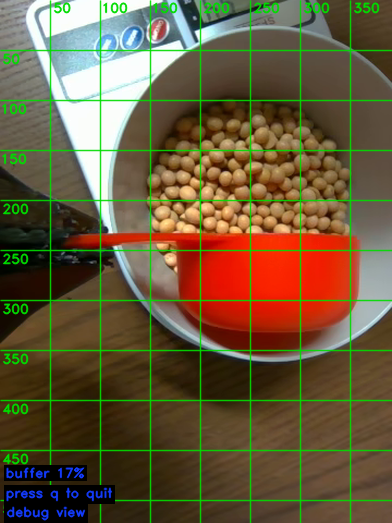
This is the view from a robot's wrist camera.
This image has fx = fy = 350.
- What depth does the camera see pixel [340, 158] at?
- The depth is 16.1cm.
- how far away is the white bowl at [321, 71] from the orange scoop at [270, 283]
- About 8.8cm.
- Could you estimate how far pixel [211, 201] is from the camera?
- That's 15.8cm.
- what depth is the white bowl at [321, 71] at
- About 13.2cm.
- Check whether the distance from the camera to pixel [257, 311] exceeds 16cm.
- Nope
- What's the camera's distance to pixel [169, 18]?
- Looks like 17.8cm.
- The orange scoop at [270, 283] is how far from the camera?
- It's roughly 11.1cm from the lens.
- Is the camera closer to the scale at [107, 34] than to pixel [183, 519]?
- Yep
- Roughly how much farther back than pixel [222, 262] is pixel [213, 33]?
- That's about 6.6cm.
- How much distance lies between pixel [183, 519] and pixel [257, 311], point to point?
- ~17.5cm
